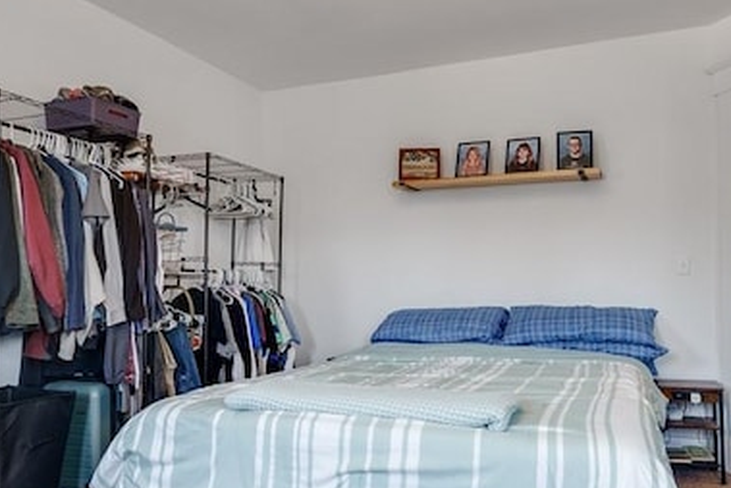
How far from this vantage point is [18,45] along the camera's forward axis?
9.77 ft

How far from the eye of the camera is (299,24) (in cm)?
344

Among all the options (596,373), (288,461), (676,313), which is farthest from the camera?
(676,313)

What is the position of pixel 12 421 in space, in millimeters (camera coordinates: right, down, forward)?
(-1271, 653, 2335)

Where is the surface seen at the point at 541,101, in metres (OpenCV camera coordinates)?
(1.11, -0.89, 3.67)

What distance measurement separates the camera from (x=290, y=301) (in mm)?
4420

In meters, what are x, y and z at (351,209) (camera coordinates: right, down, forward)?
(-0.08, -0.24, 4.24)

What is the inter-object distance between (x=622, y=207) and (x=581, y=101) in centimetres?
70

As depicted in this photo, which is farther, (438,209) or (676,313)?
(438,209)

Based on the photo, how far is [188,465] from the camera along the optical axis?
5.96 feet

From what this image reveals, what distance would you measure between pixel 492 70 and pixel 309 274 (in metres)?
1.88

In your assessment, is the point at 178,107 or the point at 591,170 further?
the point at 178,107

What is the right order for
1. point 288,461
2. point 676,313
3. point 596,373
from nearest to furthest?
point 288,461 < point 596,373 < point 676,313

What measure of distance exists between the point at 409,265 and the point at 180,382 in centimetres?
160

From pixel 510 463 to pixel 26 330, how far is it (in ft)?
7.03

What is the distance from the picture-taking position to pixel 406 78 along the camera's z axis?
411 centimetres

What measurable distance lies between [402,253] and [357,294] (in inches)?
17.1

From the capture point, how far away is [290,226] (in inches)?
175

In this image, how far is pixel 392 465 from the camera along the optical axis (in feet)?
4.99

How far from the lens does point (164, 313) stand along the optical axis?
3.09 m

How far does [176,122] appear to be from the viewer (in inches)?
152

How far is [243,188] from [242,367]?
57.3 inches

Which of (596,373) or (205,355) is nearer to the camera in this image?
(596,373)
